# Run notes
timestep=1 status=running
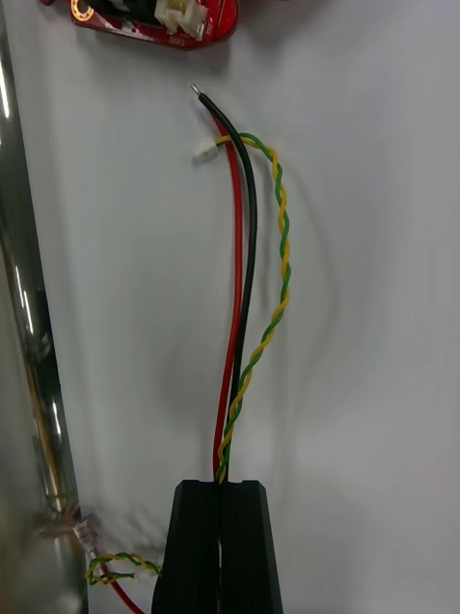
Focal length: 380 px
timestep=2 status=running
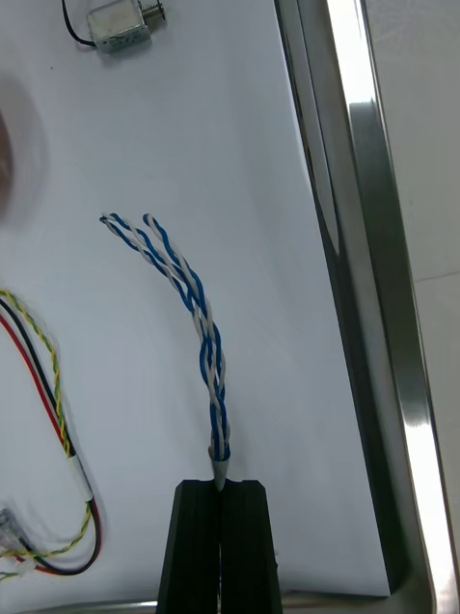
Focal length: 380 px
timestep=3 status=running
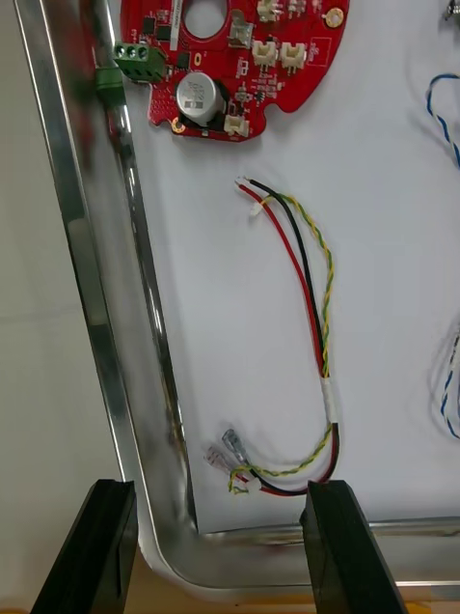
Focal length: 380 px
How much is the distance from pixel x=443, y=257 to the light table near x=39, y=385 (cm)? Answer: The distance is about 21.0 cm.
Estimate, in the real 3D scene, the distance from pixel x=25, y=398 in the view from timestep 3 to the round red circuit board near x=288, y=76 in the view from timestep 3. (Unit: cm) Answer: Just about 20.2 cm.
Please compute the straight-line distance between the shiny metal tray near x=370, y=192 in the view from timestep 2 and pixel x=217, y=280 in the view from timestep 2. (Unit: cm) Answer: I get 6.9 cm.
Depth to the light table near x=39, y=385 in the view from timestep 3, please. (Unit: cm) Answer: About 20.3 cm.
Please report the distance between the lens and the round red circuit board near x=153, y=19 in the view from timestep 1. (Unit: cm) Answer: It's 7.9 cm away.
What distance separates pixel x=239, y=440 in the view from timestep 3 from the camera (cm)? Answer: The depth is 19.7 cm.
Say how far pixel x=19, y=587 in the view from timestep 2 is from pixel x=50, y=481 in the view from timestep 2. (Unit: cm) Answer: It comes to 7.0 cm.
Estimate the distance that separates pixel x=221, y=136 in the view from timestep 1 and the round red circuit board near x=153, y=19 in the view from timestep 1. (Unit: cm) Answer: About 2.8 cm, straight-line.
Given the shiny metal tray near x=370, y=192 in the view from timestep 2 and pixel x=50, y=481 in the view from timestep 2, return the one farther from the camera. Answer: Pixel x=50, y=481 in the view from timestep 2, it's more distant.
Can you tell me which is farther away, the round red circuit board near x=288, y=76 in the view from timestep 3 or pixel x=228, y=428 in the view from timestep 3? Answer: That would be pixel x=228, y=428 in the view from timestep 3.
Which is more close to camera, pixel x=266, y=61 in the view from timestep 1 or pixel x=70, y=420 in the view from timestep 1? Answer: Pixel x=266, y=61 in the view from timestep 1 is nearer the lens.
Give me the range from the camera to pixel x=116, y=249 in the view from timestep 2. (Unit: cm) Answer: That's 16.5 cm.
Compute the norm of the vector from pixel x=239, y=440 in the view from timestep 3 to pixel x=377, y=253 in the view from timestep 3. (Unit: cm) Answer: They're about 11.4 cm apart.
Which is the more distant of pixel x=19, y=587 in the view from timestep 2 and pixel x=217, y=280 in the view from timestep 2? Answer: It would be pixel x=19, y=587 in the view from timestep 2.
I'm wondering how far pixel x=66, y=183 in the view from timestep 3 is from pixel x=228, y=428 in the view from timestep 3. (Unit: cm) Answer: approx 13.7 cm
